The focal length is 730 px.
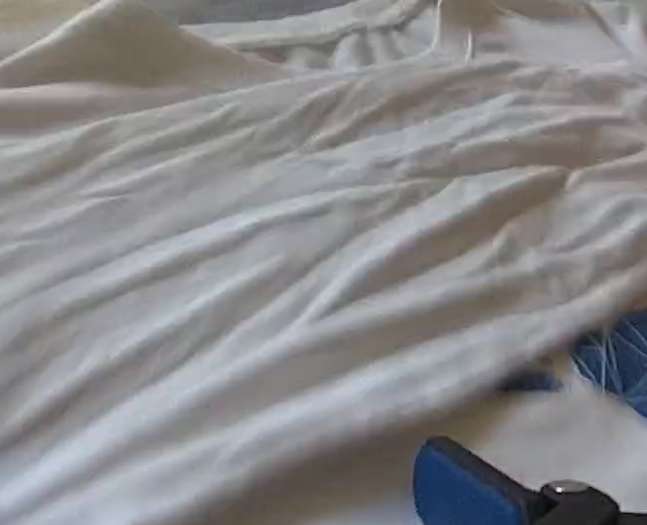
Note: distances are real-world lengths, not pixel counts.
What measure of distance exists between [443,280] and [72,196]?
11.8 centimetres

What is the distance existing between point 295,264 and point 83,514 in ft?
0.333

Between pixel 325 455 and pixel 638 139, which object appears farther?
pixel 638 139

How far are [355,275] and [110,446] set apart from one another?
0.092 meters

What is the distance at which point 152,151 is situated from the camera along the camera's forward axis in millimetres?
242

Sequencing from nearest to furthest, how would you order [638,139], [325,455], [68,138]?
[325,455]
[68,138]
[638,139]

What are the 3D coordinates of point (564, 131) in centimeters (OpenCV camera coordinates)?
(11.0, -5.8, 31.4)

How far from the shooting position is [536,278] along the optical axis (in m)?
0.237

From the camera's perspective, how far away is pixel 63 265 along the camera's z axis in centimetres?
19.4

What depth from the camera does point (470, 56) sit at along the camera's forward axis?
0.348m

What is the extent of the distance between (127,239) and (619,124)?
24.7 cm

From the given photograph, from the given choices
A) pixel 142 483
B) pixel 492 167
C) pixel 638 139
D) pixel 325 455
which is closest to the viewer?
pixel 142 483

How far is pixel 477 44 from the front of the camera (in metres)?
0.363

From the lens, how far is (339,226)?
232 mm

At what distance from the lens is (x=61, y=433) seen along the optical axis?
6.08 inches

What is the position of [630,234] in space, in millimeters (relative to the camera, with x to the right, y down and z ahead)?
(119, -11, 263)

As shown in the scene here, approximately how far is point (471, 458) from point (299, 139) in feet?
0.517

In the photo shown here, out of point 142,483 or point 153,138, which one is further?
point 153,138

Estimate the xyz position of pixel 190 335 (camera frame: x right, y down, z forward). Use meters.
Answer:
(-0.034, 0.019, 0.186)

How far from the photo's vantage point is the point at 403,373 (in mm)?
193

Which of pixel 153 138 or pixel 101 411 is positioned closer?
pixel 101 411

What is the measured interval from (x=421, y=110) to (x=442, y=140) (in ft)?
0.072

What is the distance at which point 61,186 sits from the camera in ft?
0.721
